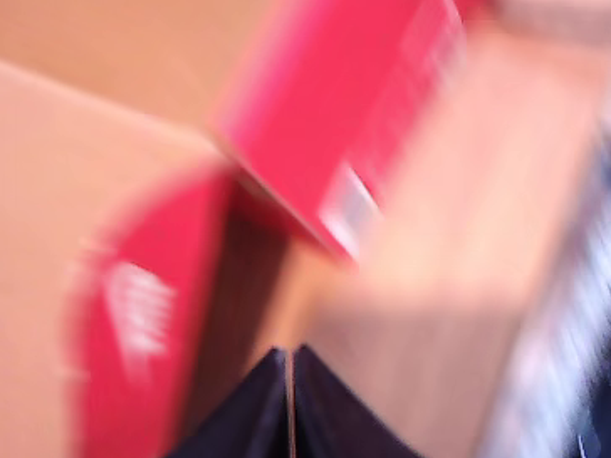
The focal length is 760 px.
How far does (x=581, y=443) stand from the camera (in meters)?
0.235

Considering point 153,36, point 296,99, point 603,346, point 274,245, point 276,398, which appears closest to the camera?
point 276,398

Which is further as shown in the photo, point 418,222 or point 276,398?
point 418,222

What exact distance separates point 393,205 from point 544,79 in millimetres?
70

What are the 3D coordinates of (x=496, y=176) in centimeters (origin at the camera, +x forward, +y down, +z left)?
(26.6, -1.8, -6.6)

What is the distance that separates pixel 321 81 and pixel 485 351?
0.104m

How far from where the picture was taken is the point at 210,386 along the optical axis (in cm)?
27.0

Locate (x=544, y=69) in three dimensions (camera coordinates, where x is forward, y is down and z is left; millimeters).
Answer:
(276, -57, -85)

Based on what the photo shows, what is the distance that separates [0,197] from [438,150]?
150 mm

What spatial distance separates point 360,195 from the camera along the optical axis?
262 mm

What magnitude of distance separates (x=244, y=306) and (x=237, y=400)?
16.8 centimetres

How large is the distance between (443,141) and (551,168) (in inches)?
1.49

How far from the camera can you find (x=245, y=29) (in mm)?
318

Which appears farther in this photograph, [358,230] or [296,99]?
[358,230]

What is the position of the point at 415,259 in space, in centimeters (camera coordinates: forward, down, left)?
(26.5, 1.0, -3.8)

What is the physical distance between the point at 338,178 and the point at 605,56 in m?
0.108

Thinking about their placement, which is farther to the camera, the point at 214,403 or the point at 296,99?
the point at 214,403

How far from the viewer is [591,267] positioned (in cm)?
25.1

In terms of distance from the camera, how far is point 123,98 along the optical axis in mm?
325

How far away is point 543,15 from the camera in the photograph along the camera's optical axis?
283mm

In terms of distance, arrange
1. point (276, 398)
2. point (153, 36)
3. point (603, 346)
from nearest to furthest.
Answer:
point (276, 398) → point (603, 346) → point (153, 36)

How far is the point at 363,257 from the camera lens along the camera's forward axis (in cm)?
27.0

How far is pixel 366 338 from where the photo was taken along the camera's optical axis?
260 mm
